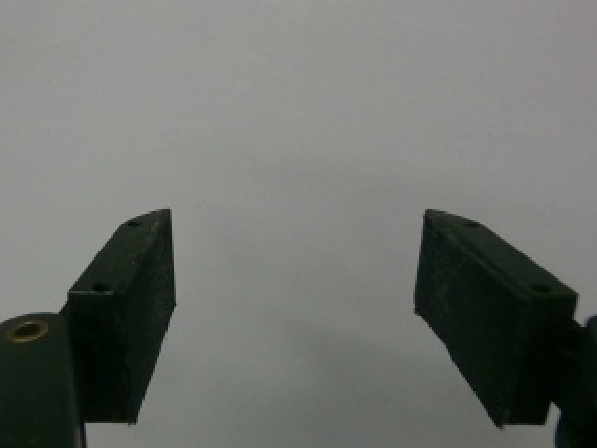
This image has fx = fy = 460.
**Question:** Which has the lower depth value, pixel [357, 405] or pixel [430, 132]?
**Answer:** Pixel [357, 405]

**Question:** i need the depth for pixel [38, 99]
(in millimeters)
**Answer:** 194 mm

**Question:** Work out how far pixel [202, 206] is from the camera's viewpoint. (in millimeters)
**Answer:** 162 mm

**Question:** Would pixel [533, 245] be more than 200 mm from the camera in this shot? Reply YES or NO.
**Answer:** NO

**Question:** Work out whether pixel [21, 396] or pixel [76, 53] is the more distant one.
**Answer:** Pixel [76, 53]

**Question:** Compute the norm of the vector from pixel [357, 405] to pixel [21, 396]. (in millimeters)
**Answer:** 92 mm

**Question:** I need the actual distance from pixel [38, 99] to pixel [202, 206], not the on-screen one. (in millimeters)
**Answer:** 102 mm

